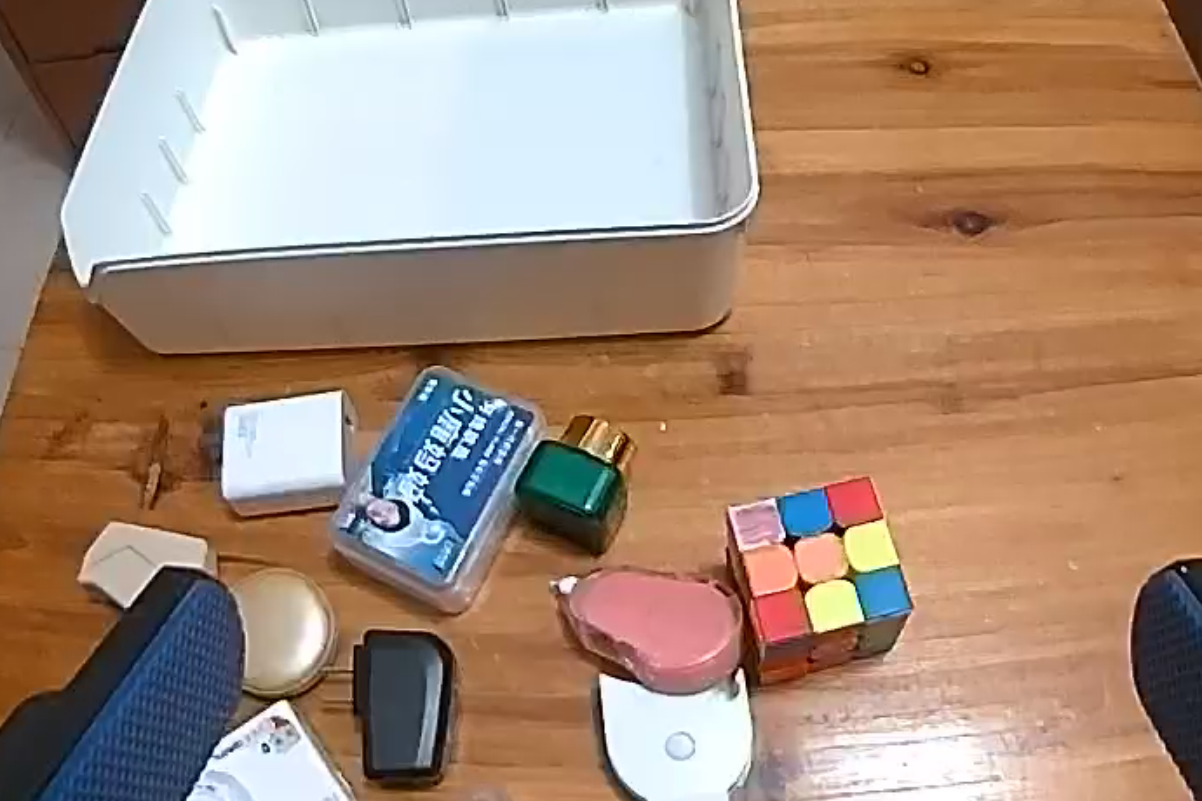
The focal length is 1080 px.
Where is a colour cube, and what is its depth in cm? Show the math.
Position in the image: (814, 561)
Edge pixels: (742, 598), (897, 562)
Span in pixels = sqrt((897 - 742)^2 + (598 - 562)^2) = 159 px
Actual span: about 5.4 cm
Depth = focal length * actual span / span in pixels = 1080 * 5.4 / 159 = 36.7 cm
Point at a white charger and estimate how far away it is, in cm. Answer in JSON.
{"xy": [283, 451], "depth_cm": 41.1}
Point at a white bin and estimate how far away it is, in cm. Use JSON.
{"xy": [417, 122], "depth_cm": 55.2}
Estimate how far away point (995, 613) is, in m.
0.391
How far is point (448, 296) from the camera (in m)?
0.434
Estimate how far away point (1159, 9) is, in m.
0.600
